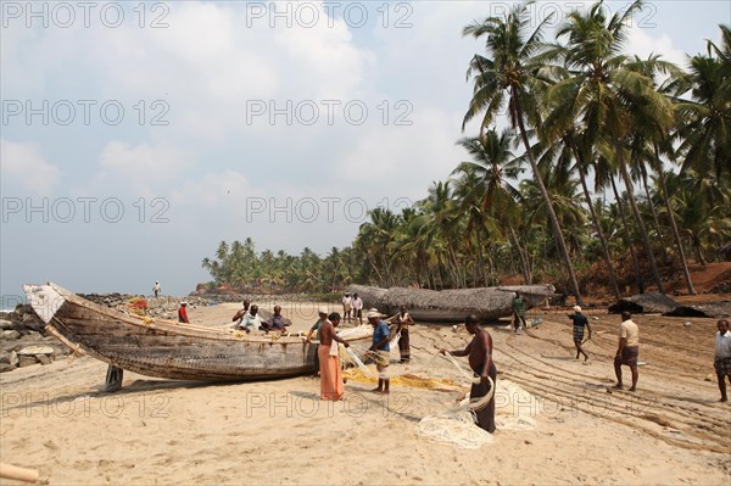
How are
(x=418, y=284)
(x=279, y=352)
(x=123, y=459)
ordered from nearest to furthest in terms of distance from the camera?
(x=123, y=459) < (x=279, y=352) < (x=418, y=284)

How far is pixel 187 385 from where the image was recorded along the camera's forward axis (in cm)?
957

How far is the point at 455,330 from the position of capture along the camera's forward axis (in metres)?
18.9

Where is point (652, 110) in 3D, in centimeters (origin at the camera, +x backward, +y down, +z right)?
(-2014, -561, 1211)

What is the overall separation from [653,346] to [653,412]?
6.85 meters

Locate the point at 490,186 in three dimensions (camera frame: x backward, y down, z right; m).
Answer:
(-27.72, -3.26, 7.25)

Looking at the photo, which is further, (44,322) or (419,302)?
(419,302)

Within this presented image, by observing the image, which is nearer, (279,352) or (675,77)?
(279,352)

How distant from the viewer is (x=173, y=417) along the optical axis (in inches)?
287

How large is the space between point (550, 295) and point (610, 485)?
15523 mm

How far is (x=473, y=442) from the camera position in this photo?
237 inches

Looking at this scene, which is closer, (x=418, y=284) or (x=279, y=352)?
(x=279, y=352)

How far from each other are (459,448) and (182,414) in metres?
4.28

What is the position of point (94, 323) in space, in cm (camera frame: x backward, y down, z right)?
(-824, 139, -468)

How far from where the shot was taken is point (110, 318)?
8359mm

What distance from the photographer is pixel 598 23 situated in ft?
70.0

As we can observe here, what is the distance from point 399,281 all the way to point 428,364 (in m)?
53.7

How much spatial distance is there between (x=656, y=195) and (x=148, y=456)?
4331 cm

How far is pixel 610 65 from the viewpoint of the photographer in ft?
69.2

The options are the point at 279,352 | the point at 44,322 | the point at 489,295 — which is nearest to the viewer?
the point at 44,322

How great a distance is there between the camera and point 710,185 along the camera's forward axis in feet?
118

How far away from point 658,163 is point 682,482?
25.3 meters

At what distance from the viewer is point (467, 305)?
1986 cm
